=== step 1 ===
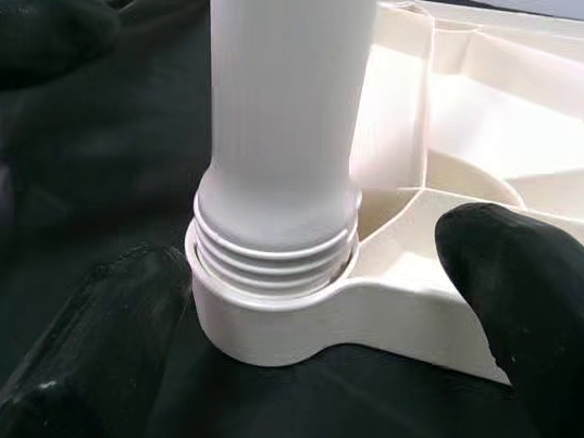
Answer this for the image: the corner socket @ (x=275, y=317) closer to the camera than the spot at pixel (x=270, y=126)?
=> nope
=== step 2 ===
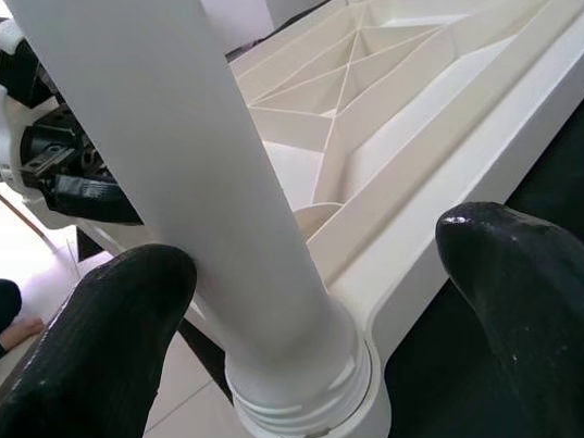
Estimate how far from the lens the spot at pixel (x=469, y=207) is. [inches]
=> 3.7
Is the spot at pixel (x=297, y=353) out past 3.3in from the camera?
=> yep
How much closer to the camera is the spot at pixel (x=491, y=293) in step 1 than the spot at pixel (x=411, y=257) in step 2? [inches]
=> 3.0
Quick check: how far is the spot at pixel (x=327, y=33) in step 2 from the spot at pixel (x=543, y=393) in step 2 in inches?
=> 16.9
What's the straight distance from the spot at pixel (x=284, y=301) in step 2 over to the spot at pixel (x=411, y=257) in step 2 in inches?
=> 2.6
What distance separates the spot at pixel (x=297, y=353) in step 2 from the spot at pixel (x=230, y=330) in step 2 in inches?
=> 0.8
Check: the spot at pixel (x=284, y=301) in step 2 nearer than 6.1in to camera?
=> yep
